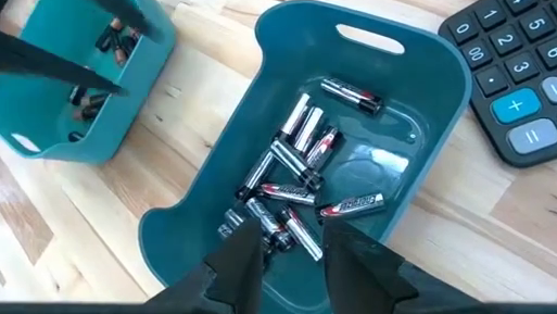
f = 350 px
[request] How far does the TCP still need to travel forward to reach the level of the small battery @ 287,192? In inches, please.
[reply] 6.1 in
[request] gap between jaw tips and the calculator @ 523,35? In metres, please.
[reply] 0.218 m
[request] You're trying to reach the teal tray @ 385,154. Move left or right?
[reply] right
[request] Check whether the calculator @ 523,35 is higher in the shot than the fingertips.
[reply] yes
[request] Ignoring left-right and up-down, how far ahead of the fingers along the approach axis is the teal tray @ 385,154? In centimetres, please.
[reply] 14.8 cm
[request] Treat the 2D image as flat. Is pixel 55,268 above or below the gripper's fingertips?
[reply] below
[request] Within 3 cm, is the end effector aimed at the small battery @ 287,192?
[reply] no
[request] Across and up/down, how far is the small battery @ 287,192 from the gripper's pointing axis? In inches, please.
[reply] 0.4 in to the right, then 2.0 in down
